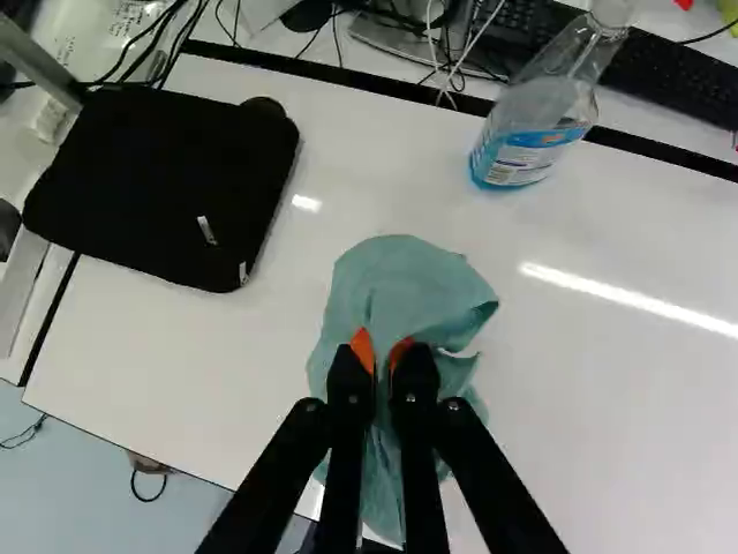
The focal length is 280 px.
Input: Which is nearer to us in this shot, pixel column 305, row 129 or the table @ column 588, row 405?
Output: The table @ column 588, row 405
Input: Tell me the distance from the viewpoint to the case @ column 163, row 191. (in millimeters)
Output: Around 351 millimeters
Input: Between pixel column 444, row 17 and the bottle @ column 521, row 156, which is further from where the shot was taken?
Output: Pixel column 444, row 17
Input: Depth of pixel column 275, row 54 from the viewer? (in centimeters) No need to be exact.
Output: Around 43 centimeters
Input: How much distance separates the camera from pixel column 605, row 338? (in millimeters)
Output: Around 356 millimeters
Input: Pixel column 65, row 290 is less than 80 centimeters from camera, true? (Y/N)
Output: Y
